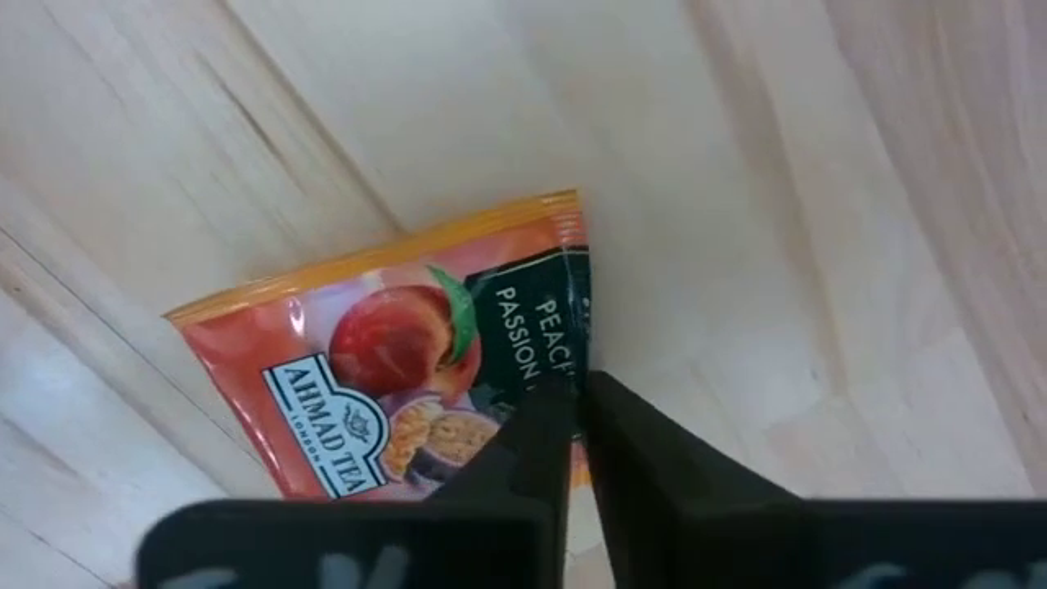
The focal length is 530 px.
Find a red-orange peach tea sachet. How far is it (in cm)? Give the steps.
Position in the image: (377, 352)
Edges: (240, 420), (587, 313)
Span in pixels = sqrt((587 - 240)^2 + (420 - 313)^2) = 363 px
Actual span: about 6.6 cm
Depth = focal length * actual span / span in pixels = 530 * 6.6 / 363 = 9.6 cm
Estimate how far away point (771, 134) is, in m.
0.085
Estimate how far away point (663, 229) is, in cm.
9.1
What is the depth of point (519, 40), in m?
0.080
